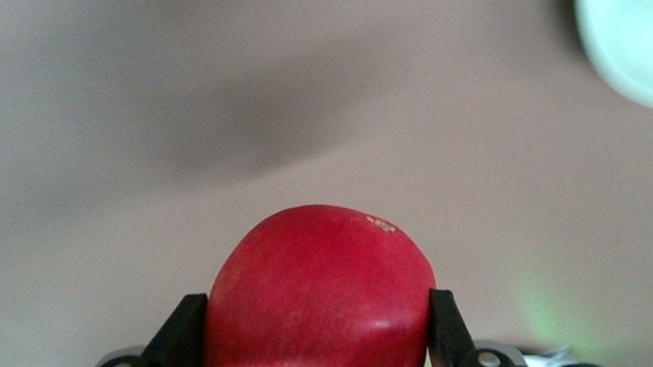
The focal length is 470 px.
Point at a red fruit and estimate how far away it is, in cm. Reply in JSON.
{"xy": [317, 316], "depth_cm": 12.2}
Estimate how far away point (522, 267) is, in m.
0.436
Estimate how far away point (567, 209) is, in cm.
38.4
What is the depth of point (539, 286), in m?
0.459
